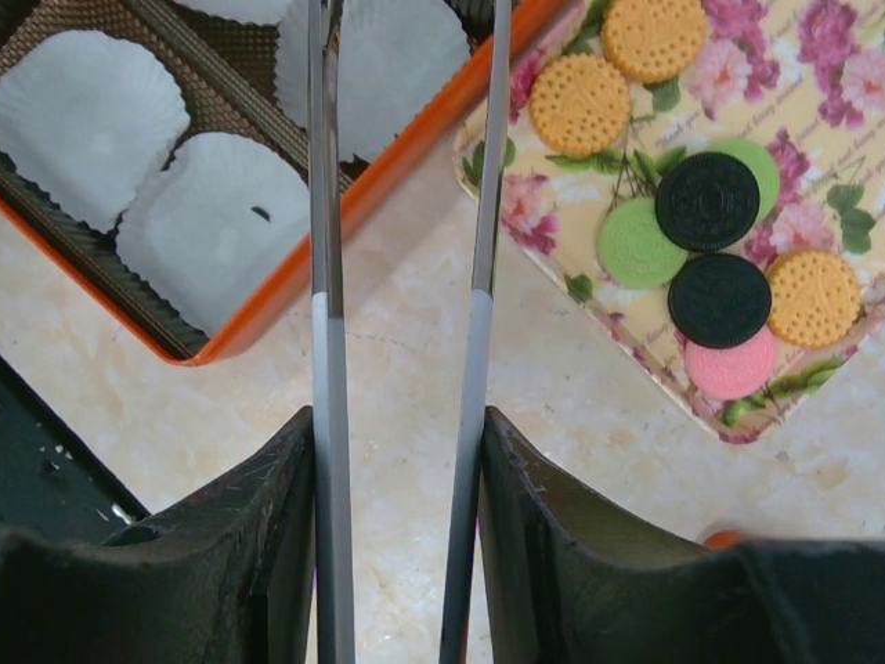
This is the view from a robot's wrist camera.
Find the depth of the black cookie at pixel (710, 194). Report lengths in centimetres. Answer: The black cookie at pixel (710, 194) sits about 27.7cm away.
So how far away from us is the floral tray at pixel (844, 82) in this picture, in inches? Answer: Looks like 11.5in.
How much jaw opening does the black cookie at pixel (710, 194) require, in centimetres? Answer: Looks like 4.8cm.
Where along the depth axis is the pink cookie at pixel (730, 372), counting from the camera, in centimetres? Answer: Approximately 29.7cm.
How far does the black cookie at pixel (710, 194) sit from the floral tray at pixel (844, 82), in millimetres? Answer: It's about 97mm.
